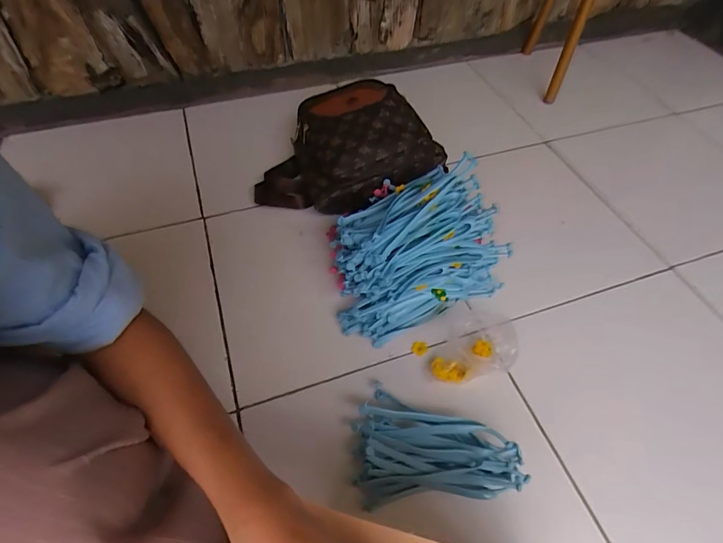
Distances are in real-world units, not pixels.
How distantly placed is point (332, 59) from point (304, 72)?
0.075 meters

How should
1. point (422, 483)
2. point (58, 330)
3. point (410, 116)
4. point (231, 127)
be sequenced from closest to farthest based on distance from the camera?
point (58, 330) → point (422, 483) → point (410, 116) → point (231, 127)

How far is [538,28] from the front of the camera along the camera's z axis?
1.120 m

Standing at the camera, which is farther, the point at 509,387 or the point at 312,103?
the point at 312,103

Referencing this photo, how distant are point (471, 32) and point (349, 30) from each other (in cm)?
35.1

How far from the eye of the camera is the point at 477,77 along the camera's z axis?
1135 millimetres

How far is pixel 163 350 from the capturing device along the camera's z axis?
0.978ft

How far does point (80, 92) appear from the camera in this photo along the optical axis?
0.884m

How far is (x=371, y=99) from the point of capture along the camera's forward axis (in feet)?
2.434

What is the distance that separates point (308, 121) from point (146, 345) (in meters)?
0.571

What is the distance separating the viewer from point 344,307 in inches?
25.97

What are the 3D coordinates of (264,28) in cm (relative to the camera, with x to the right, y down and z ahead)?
(-21.4, -53.3, 89.8)

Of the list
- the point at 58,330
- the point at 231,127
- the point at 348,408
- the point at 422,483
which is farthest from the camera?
the point at 231,127

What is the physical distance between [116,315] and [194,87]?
0.820 m

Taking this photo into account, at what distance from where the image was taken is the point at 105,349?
27.3 centimetres

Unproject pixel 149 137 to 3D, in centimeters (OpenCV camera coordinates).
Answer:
(-49.1, -31.0, 94.9)

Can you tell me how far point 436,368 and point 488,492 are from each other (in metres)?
0.173

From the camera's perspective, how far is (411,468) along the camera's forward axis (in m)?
0.517

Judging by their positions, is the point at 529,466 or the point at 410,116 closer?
the point at 529,466

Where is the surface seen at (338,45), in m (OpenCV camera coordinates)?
(-0.056, -0.564, 1.020)

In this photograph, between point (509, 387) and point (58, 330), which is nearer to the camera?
point (58, 330)

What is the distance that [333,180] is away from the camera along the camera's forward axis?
0.718 meters

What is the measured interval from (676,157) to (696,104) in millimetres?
133
